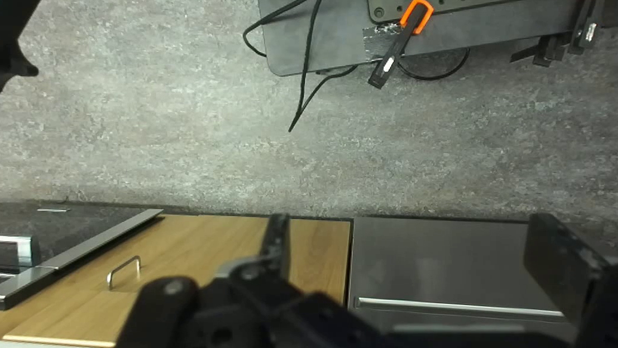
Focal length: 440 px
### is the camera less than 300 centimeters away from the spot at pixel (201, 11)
yes

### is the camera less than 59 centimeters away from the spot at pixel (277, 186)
no

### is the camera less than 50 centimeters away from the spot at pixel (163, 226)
no

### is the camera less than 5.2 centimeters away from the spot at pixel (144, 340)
no

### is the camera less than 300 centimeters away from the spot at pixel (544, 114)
yes

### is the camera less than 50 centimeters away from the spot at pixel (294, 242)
no

